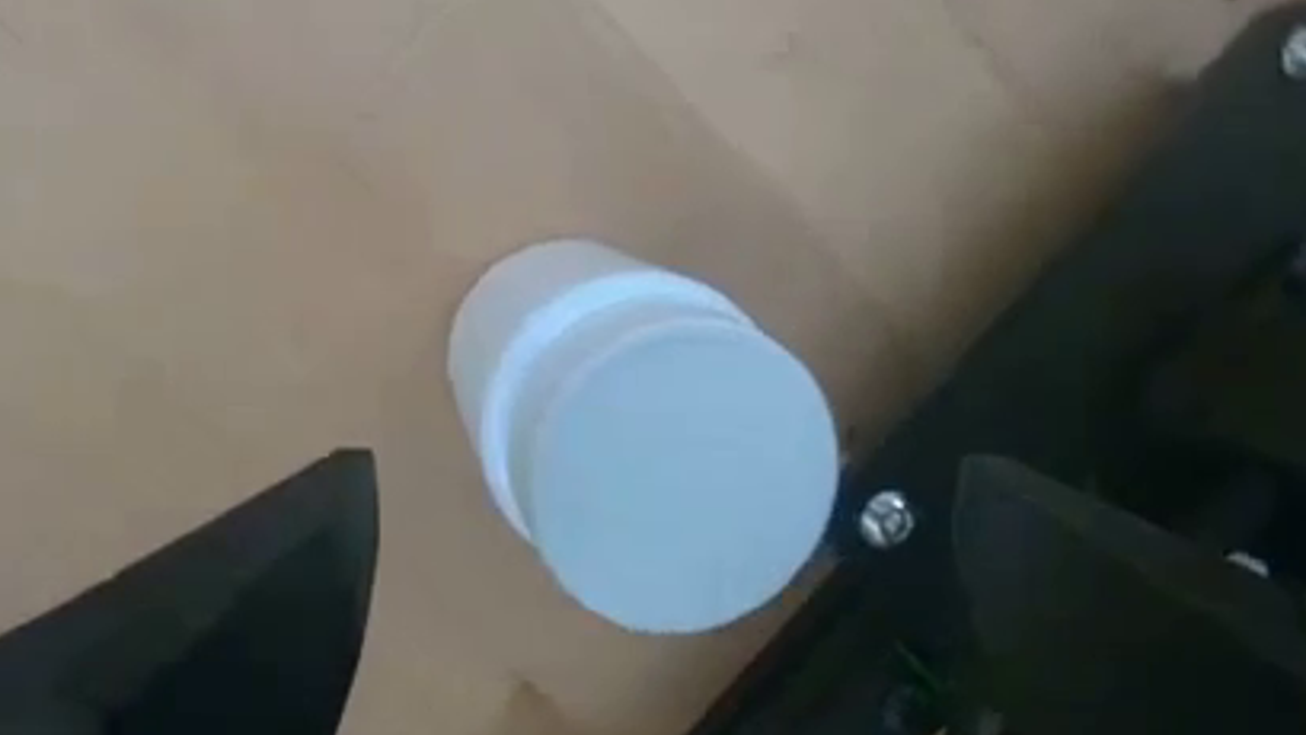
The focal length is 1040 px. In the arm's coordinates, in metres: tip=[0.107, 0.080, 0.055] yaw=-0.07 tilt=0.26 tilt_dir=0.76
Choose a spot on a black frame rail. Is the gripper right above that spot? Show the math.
Black frame rail: pixel (1224, 349)
Spot straight below the gripper: (667, 473)
Error right in the image ≈ 0.095 m
Error up in the image ≈ 0.006 m
Image right, in the arm's axes = (cos(yaw), sin(yaw)) = (cos(-0.07), sin(-0.07)) = (0.998, -0.070)
Image up, in the arm's axes = (-sin(yaw), cos(yaw)) = (0.070, 0.998)
Move = error right × image right + error up × image up = 0.095 × (0.998, -0.070) + 0.006 × (0.070, 0.998) = (0.095, -0.001) m
New position = tip + move = (0.107, 0.080) + (0.095, -0.001) = (0.202, 0.079) m
Distance to move = √(0.095² + (-0.001)²) = 0.095 m
Lined up (within 0.02 m)? 0.095 ≥ 0.02, so no
